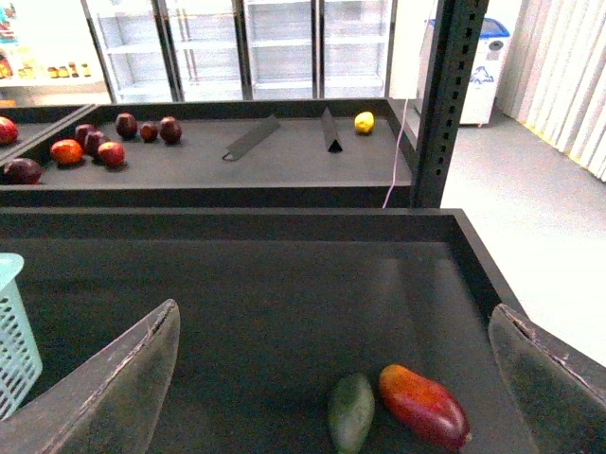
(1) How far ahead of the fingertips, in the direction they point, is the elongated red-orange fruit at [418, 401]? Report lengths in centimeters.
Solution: About 22.1 cm, forward only.
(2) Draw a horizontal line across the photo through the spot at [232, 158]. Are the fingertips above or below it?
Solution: In the photo, the fingertips are below the spot at [232, 158].
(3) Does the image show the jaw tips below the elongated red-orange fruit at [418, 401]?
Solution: No.
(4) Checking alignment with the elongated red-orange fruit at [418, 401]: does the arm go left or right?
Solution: Right, judging by the image.
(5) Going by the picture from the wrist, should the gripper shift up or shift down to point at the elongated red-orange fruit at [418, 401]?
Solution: Should be down.
